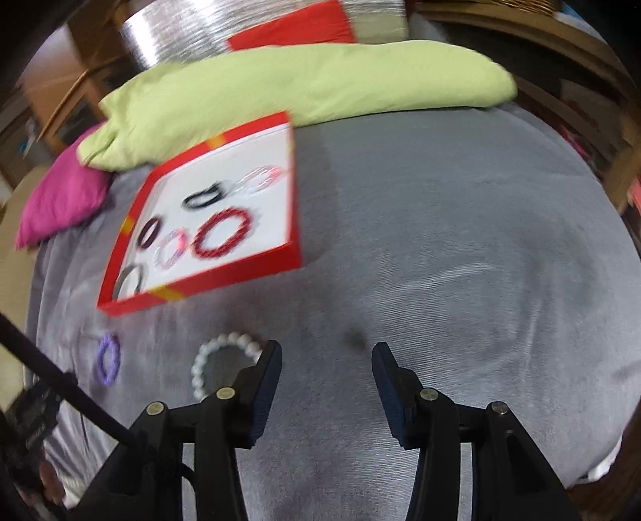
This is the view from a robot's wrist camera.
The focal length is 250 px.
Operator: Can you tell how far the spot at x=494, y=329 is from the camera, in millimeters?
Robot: Its depth is about 135 mm.
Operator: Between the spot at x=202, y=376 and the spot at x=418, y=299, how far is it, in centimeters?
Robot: Just about 17 cm.
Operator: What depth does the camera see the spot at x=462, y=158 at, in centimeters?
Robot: Depth: 22 cm.
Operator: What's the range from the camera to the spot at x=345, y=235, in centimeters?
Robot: Approximately 20 cm.
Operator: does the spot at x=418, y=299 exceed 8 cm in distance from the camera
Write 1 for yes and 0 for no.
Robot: 1
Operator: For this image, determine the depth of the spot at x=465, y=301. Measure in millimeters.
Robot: About 149 mm from the camera.
